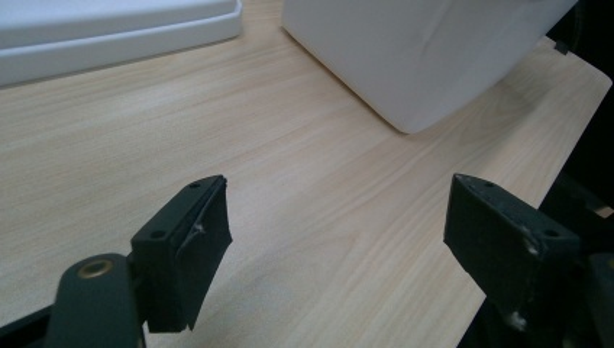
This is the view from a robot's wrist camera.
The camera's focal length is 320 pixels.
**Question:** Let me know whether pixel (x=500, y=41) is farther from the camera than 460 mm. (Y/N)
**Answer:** N

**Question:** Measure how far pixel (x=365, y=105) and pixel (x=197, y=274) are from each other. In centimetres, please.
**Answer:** Best guess: 21.7 cm.

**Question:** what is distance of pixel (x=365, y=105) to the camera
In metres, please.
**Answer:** Roughly 0.263 m from the viewpoint.

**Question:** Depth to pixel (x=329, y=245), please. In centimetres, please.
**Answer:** It's about 17.8 cm away.

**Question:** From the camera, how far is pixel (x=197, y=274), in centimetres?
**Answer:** Estimated at 7.7 cm.

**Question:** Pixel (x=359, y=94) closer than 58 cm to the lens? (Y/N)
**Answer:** Y

